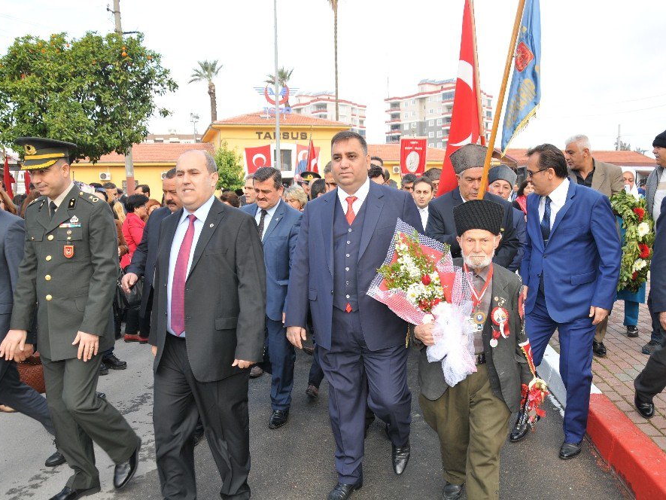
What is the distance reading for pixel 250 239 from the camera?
130 inches

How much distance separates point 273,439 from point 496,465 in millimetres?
2099

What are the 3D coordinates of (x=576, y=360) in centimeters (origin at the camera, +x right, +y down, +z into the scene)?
(184, 83, 391)

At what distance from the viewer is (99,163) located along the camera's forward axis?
143 ft

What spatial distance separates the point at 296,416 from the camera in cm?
491

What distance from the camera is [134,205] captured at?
8154mm

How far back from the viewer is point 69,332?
11.2ft

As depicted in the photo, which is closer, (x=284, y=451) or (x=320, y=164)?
(x=284, y=451)

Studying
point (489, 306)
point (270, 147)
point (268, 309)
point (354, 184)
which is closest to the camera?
point (489, 306)

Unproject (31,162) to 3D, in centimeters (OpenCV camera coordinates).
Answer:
(-201, -59, 346)

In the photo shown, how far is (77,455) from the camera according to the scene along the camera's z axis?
11.4 feet

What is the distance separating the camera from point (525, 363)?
10.3 ft

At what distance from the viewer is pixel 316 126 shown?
4884 centimetres

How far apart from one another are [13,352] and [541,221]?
409 centimetres

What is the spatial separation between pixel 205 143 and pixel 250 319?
187 ft

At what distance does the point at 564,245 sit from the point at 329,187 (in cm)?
464

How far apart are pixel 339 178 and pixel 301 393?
2.76 metres

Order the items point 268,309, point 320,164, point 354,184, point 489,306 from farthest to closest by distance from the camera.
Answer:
point 320,164 > point 268,309 > point 354,184 > point 489,306

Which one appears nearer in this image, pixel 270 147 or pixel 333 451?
pixel 333 451

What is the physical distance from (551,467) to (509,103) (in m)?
2.78

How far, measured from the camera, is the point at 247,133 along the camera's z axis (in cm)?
4756

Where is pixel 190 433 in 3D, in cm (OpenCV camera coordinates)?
(-92, 117, 331)

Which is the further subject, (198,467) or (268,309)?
(268,309)
